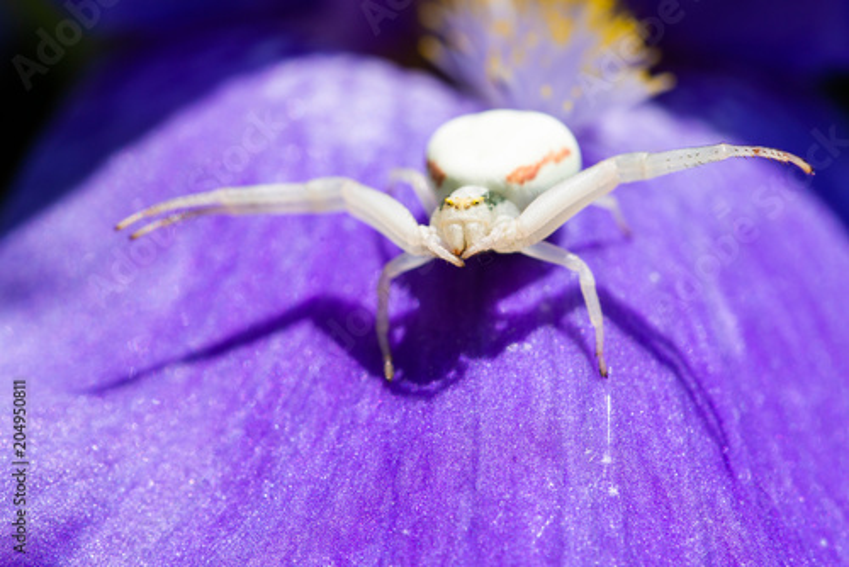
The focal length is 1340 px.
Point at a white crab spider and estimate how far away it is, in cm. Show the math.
Position in the image: (472, 197)
Opposite edges: (116, 228), (809, 167)
Apparent size = sqrt((809 - 116)^2 + (228 - 167)^2) = 696 px
Physical size ≈ 2.6 cm
Depth = focal length * physical size / apparent size = 1340 * 2.6 / 696 = 5.0 cm
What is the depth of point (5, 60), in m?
0.07
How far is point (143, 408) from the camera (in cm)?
5.0
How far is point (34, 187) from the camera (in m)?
0.06
